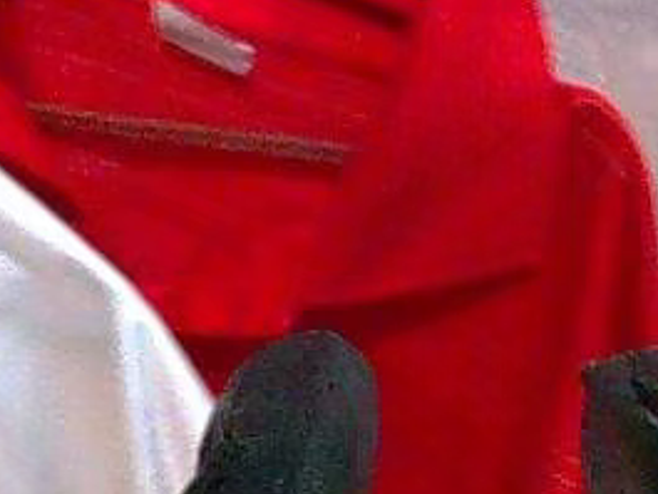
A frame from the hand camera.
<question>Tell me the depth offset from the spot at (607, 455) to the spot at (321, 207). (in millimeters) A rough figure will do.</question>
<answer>210 millimeters</answer>
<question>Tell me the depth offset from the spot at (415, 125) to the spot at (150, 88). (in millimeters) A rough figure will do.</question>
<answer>50 millimeters</answer>
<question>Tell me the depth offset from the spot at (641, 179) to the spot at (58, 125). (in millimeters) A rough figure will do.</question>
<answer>54 millimeters</answer>
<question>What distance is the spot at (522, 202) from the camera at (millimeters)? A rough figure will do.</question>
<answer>280 millimeters</answer>
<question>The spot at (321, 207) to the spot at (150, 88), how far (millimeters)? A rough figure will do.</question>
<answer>64 millimeters</answer>
